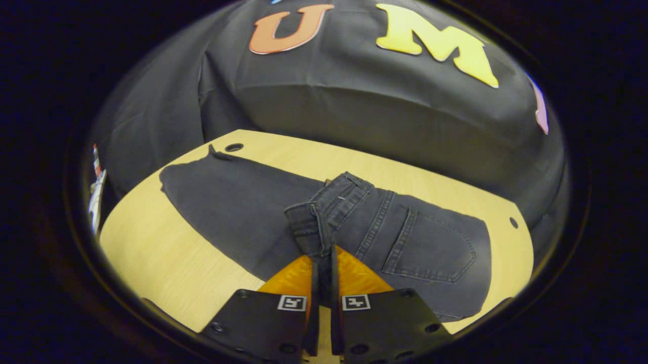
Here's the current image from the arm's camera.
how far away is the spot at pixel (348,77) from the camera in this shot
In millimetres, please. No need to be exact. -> about 411 mm
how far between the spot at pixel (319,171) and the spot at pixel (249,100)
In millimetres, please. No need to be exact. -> about 470 mm
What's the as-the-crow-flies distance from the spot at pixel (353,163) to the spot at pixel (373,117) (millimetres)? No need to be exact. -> about 215 mm
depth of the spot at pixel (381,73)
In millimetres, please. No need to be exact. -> about 372 mm
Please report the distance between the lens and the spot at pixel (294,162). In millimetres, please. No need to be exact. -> about 418 mm
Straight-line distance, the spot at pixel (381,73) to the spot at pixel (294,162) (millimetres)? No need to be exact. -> about 423 mm
